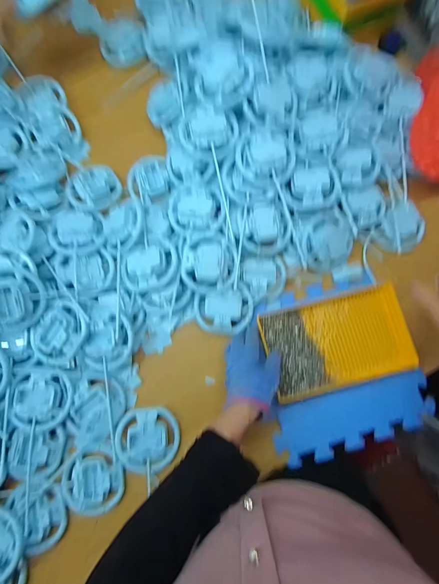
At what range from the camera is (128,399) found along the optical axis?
532 millimetres

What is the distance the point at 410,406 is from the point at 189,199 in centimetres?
53.7

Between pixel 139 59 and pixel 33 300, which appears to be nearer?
pixel 33 300

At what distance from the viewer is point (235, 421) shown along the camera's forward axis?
405 millimetres

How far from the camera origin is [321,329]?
21.55 inches

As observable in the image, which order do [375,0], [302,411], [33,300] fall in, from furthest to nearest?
[375,0] → [302,411] → [33,300]

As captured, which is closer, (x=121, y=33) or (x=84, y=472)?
(x=84, y=472)

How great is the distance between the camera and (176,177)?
584 millimetres

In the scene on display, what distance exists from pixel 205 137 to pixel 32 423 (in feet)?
1.792

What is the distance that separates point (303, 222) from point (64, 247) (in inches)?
17.01

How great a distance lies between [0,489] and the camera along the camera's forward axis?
19.95 inches

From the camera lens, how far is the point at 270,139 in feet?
1.706

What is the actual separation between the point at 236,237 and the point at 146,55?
0.456m

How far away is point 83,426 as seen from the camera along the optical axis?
0.516 m

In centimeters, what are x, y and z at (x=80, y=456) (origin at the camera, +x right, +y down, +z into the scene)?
(-23.3, 27.6, 51.3)

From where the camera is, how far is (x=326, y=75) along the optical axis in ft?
1.821

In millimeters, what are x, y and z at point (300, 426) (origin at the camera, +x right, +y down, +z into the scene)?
(141, 235, 536)

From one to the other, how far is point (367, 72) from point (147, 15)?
19.01 inches

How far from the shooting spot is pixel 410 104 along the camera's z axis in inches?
23.65

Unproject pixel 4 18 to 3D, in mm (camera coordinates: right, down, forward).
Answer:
(-332, -425, 474)

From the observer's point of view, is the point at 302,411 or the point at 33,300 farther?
the point at 302,411

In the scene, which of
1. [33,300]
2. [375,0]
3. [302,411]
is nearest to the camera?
[33,300]

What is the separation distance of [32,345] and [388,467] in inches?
34.23
